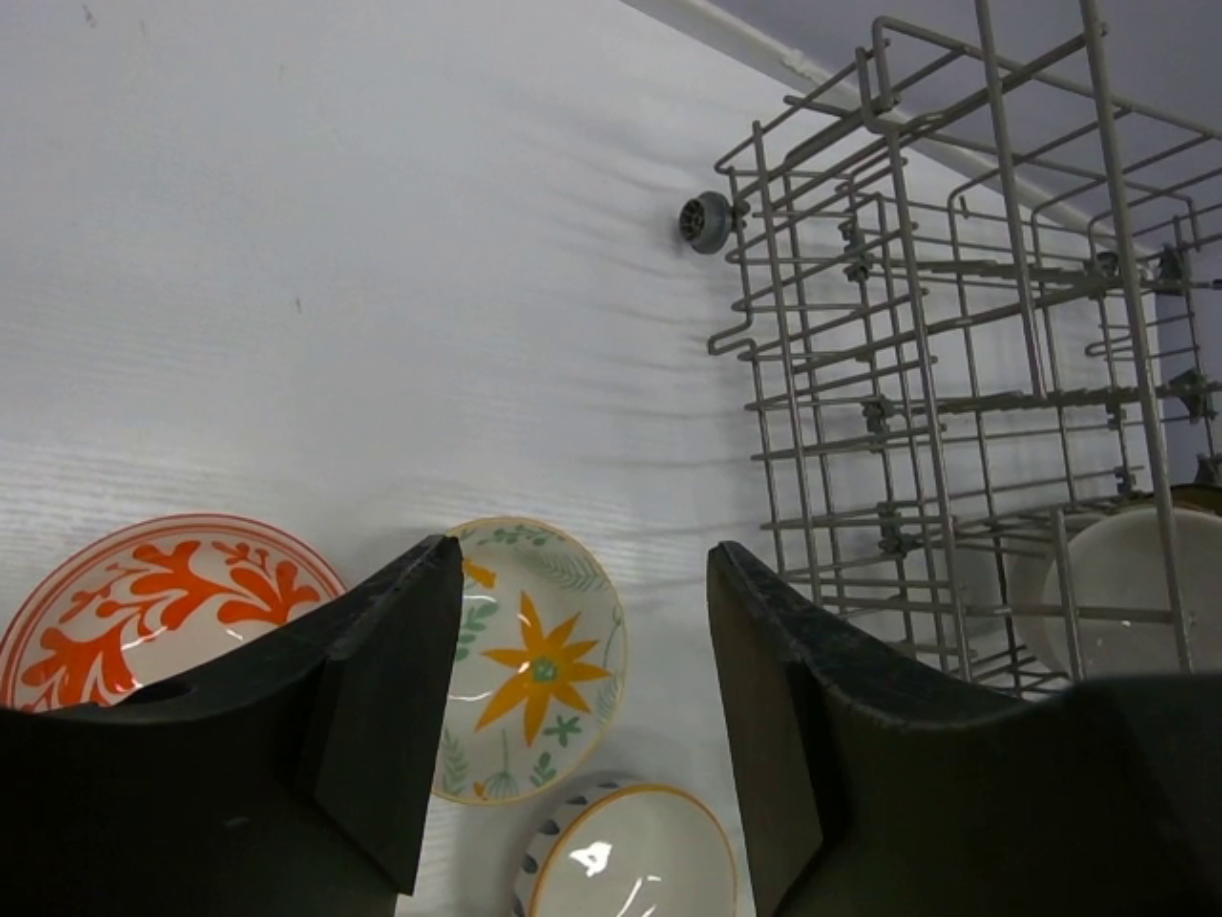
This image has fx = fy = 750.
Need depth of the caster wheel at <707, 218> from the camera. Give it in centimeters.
43.5 centimeters

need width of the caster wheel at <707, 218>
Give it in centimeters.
3.3 centimeters

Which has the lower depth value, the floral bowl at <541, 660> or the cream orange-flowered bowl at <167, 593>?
The cream orange-flowered bowl

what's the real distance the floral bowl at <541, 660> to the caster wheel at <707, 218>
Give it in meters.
0.265 meters

